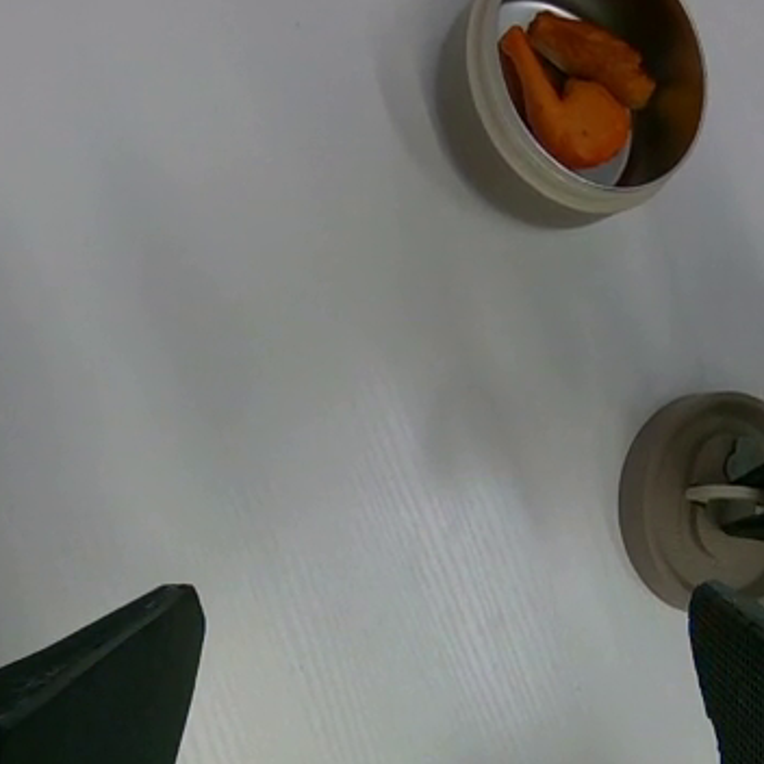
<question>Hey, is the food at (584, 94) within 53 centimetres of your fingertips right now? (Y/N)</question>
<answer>Y.</answer>
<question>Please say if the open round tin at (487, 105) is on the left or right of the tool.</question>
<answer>Looks like right.</answer>
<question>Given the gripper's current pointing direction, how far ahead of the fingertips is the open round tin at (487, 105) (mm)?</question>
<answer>263 millimetres from the fingertips.</answer>
